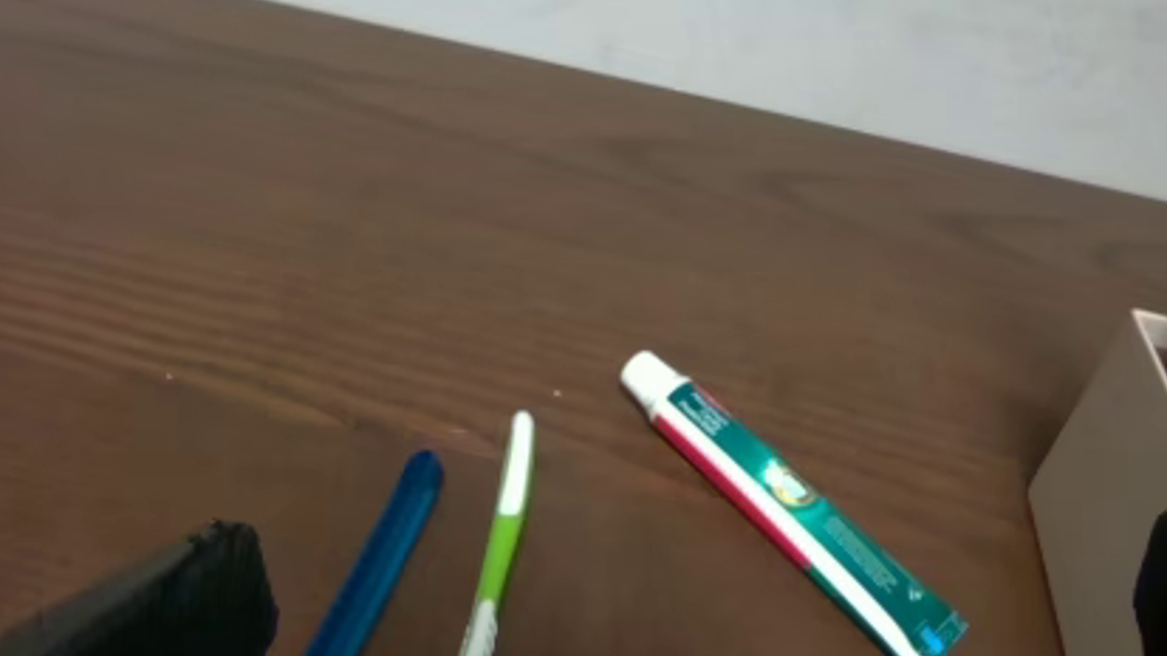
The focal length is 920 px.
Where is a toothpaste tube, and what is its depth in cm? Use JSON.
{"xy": [897, 609], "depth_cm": 28.6}
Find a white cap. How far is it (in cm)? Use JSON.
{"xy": [648, 377], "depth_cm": 34.2}
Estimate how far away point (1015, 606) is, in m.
0.31
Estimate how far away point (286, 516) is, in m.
0.28
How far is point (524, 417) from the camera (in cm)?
32.5
